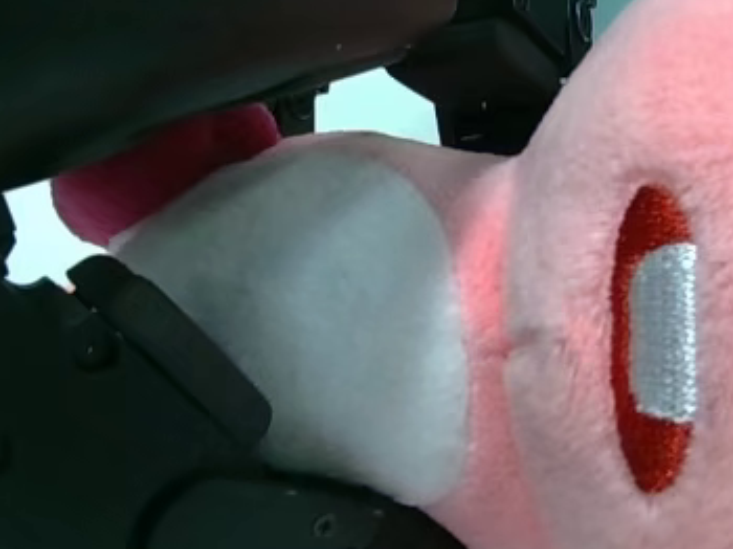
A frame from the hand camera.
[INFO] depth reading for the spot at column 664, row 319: 6.5 centimetres
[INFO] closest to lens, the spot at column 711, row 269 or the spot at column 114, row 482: the spot at column 711, row 269
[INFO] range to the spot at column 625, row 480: 6.7 centimetres
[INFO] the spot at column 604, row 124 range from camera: 6.9 centimetres
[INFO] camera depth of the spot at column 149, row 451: 8.4 centimetres
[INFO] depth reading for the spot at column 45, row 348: 8.1 centimetres
